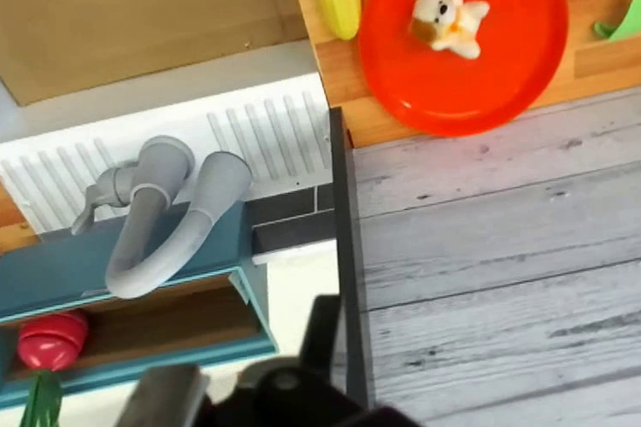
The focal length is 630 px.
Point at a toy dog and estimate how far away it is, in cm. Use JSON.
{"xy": [450, 19], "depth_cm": 50.6}
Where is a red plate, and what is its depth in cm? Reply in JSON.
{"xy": [526, 57], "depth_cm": 56.3}
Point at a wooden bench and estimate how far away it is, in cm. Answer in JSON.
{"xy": [615, 65], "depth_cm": 57.8}
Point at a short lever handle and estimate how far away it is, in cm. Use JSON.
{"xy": [94, 199], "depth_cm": 54.5}
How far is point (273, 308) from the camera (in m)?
0.587
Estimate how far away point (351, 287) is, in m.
0.401
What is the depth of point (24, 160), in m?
0.587
